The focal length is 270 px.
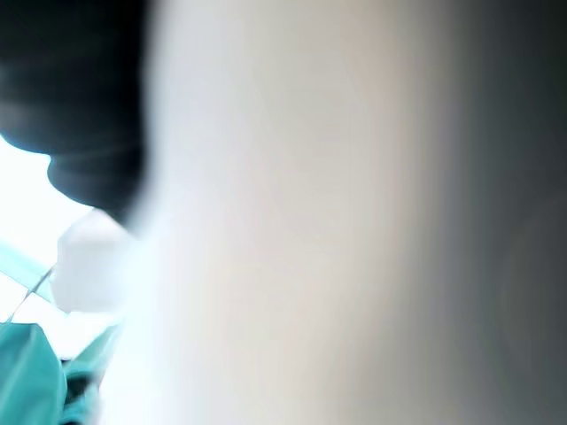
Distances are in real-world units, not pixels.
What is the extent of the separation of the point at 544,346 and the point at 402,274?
0.197 feet

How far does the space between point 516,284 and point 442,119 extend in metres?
0.078

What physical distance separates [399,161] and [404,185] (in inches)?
0.46

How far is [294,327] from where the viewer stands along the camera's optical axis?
14.4cm

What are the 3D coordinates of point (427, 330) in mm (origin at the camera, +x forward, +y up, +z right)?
(124, -50, 70)

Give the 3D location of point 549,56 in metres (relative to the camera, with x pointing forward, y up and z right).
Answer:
(0.094, 0.061, 0.100)

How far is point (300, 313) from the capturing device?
146 mm

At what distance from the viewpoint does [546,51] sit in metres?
0.094

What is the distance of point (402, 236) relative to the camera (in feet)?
0.418

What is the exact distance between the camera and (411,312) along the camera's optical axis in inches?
4.95

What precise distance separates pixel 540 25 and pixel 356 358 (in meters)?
0.156

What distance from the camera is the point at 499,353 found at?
11.5 centimetres

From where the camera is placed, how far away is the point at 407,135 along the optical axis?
12.6cm

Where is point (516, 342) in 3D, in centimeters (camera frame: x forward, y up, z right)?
(11.3, -5.1, 10.3)

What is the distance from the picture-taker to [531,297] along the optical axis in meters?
0.110

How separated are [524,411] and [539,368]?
2.0 centimetres

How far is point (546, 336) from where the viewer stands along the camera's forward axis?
0.348 ft
